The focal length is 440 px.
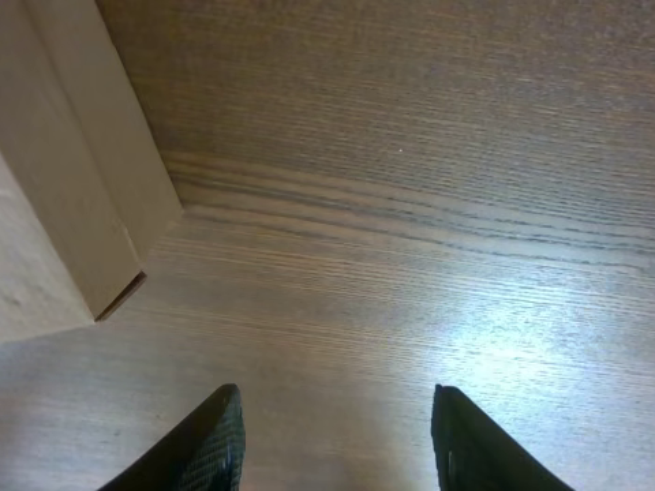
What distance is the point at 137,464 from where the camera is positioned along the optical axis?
0.062 metres

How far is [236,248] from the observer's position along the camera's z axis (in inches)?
10.25

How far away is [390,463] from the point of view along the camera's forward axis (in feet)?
1.084

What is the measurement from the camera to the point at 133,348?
0.969 feet

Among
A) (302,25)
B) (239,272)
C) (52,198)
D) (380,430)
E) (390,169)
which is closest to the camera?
(52,198)

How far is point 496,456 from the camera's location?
0.063 metres

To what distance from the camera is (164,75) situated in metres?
0.221

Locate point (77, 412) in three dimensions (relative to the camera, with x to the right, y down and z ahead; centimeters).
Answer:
(-18.1, 12.1, 32.4)

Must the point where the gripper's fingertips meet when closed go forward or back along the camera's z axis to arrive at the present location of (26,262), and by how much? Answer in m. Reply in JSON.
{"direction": "forward", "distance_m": 0.045}

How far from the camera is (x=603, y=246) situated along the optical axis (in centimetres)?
24.7

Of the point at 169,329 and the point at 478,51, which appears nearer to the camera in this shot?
the point at 478,51

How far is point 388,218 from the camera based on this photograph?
0.247m

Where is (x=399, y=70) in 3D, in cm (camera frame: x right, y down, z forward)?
(3.5, -8.5, 21.4)

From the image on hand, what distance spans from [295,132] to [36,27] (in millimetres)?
114

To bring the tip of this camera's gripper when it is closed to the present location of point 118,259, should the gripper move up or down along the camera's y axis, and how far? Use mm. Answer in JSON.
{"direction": "up", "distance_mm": 29}

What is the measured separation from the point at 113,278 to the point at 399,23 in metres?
0.167

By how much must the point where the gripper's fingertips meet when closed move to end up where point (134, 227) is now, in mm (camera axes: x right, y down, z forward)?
(-85, -42, 97)

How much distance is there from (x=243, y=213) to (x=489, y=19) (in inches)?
6.20

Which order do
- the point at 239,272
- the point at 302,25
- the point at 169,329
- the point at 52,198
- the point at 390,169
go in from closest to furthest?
1. the point at 52,198
2. the point at 302,25
3. the point at 390,169
4. the point at 239,272
5. the point at 169,329

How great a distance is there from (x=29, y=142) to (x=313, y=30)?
130mm

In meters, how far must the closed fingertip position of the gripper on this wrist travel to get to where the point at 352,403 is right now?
0.225

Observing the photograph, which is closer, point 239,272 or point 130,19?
point 130,19

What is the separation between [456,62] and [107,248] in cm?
17.6

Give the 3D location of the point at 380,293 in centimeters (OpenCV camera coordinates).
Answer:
(3.2, 2.9, 26.8)

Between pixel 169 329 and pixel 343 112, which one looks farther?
pixel 169 329

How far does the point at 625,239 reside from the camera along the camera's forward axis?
0.802 feet

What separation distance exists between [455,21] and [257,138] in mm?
111
